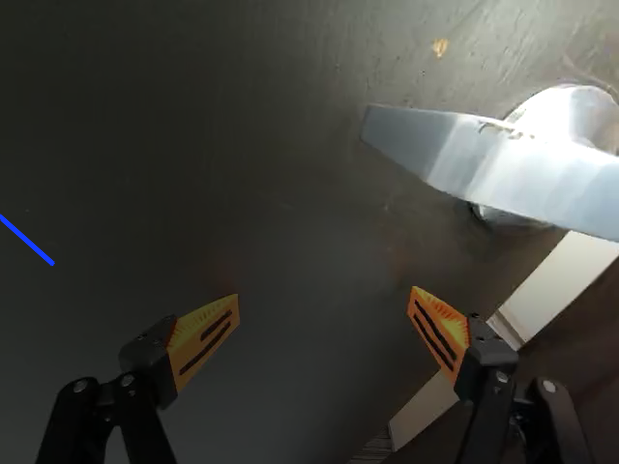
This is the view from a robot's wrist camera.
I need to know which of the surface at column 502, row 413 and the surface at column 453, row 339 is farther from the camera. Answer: the surface at column 453, row 339
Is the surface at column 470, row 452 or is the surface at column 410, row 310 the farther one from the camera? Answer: the surface at column 410, row 310
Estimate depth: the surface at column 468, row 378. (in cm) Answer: 11.2 centimetres
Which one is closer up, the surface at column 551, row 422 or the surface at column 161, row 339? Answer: the surface at column 551, row 422
